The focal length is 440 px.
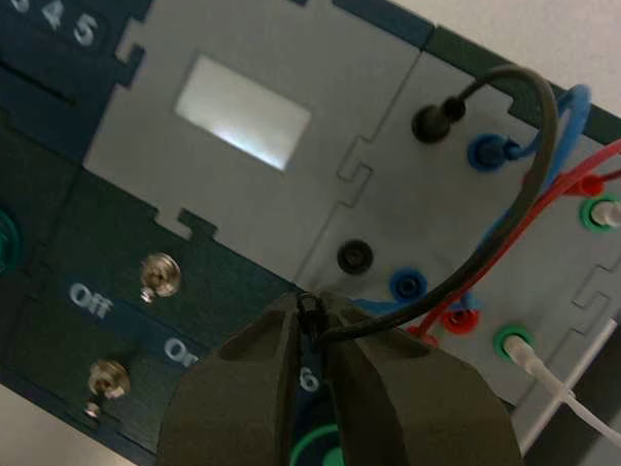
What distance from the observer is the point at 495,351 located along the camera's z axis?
17.3 centimetres

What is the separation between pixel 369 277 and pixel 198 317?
2.82 inches

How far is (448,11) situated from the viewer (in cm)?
24.0

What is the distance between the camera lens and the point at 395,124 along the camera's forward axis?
16.4cm

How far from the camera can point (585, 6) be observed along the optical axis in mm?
236

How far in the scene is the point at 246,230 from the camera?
0.173 m

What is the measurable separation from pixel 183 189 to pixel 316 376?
0.093 meters

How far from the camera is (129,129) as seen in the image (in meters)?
0.171

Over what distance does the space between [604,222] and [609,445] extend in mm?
88

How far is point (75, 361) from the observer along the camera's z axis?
0.608ft

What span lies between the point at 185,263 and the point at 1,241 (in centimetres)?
8.0

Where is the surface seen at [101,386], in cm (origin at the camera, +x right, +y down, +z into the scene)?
(-8.9, 6.5, 18.0)

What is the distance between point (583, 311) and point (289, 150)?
0.125 m

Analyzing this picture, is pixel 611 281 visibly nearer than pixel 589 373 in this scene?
Yes

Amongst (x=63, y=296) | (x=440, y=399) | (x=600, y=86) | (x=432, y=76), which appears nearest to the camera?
(x=440, y=399)

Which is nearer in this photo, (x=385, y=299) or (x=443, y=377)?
(x=443, y=377)

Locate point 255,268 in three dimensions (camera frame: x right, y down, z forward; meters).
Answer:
(-0.022, 0.014, 0.175)

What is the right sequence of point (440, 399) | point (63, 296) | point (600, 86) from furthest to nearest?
point (600, 86)
point (63, 296)
point (440, 399)

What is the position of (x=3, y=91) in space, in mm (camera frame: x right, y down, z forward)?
(-126, -59, 171)

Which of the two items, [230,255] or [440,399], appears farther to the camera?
[230,255]

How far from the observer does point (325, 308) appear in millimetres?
123

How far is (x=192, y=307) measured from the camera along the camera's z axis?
178 mm

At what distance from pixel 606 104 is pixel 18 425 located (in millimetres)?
417
